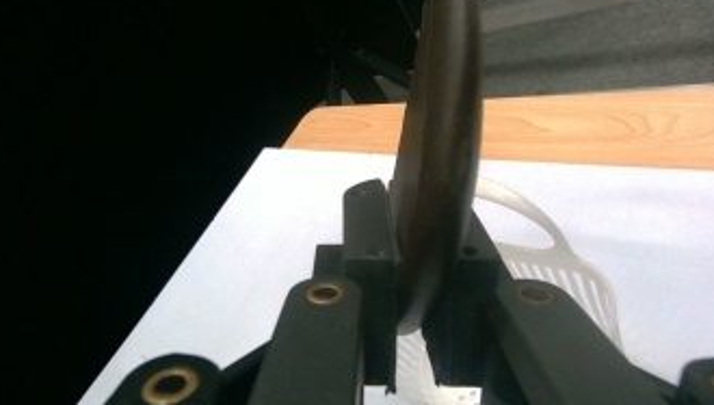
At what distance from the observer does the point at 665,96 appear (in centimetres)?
38.1

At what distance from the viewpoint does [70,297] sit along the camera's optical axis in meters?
1.059

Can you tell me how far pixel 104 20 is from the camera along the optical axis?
3.429ft

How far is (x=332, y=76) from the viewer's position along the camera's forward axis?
1.568m

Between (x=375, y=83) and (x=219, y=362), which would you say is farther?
(x=375, y=83)

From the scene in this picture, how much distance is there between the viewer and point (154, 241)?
3.906 feet

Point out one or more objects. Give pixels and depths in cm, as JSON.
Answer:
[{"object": "basket", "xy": [557, 263], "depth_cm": 22.8}]

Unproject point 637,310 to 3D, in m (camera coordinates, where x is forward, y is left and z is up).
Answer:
(0.278, -0.166, -0.064)

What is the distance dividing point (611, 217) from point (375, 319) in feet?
0.978

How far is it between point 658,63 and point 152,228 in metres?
1.344

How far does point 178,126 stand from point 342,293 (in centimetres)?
124.0

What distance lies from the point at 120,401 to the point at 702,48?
4.741 feet

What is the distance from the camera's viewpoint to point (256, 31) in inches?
53.18

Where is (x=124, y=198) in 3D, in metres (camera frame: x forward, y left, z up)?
(1.125, 0.558, 0.011)

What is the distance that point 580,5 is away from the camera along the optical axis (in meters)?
1.468

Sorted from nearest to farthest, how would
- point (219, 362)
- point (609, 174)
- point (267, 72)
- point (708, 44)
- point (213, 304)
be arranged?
point (609, 174) < point (219, 362) < point (213, 304) < point (708, 44) < point (267, 72)

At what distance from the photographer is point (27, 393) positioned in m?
1.013

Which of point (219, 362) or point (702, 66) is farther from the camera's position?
point (702, 66)
